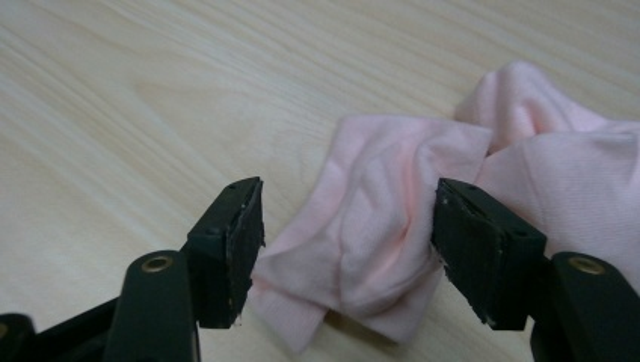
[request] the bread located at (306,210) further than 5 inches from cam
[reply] not found
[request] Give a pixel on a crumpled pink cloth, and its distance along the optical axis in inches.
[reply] (378,219), 4.2 inches
